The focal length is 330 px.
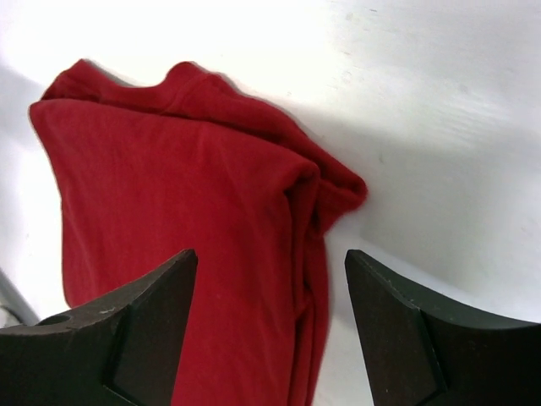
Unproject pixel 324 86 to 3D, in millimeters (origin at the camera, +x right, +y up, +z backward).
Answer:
(24, 55, -150)

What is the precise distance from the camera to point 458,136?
123 mm

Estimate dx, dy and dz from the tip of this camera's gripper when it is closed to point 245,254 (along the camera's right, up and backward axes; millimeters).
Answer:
(-12, -3, -29)

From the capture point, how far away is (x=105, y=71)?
0.806 feet

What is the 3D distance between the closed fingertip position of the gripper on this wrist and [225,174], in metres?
0.05

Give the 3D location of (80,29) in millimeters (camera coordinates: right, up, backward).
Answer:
(-146, 137, -251)

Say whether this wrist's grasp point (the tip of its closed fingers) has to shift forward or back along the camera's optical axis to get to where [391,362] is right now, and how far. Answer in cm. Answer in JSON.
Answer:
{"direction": "back", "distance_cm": 5.6}

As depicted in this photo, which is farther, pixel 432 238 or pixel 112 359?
pixel 432 238

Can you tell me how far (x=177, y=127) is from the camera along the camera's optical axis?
188 millimetres

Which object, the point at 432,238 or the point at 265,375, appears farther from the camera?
the point at 265,375

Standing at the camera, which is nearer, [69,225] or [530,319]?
[530,319]

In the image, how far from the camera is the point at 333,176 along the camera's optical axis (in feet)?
0.50

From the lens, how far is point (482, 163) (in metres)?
0.12

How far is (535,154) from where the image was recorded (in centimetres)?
11.1

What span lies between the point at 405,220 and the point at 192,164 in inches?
4.48

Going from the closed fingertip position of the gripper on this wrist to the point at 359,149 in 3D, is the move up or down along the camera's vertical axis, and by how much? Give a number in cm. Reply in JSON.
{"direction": "up", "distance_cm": 4.9}

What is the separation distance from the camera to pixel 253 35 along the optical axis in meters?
0.17

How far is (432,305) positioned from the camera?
0.262 ft

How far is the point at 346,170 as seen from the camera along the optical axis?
0.488ft

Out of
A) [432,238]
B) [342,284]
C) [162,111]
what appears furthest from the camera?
[162,111]

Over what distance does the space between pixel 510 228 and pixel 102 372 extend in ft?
0.45

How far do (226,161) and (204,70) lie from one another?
0.212 ft

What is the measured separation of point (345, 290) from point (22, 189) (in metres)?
0.43

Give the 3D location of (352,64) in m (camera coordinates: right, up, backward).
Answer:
(0.035, 0.061, -0.140)

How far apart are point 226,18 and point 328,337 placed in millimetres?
181

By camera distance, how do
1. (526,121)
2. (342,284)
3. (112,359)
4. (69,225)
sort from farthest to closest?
(69,225) → (342,284) → (526,121) → (112,359)

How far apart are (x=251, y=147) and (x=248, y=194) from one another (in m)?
0.02
